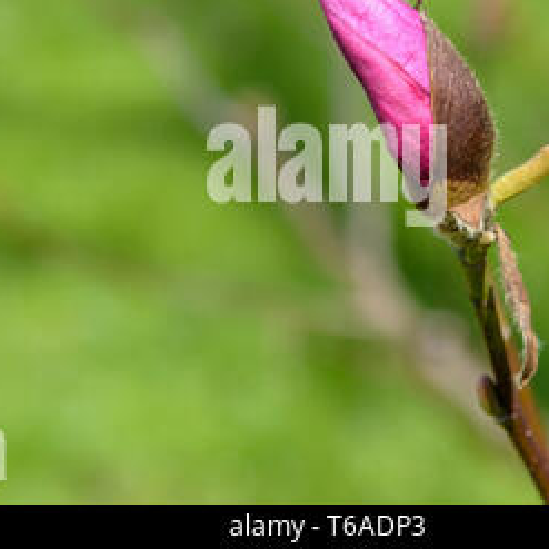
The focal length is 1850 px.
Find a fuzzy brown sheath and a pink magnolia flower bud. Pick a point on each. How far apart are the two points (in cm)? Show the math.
Fuzzy brown sheath: at (458, 118), depth ≈ 29.9 cm
Pink magnolia flower bud: at (410, 78), depth ≈ 30.1 cm
Offset across the image ≈ 1.0 cm
Depth offset = 30.1 − 29.9 = 0.2 cm
Distance = √(offset across the image² + depth offset²) = √(1.0² + 0.2²) = 1.0 cm
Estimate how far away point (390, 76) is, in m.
0.301
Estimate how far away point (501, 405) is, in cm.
32.9
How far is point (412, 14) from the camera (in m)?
0.303
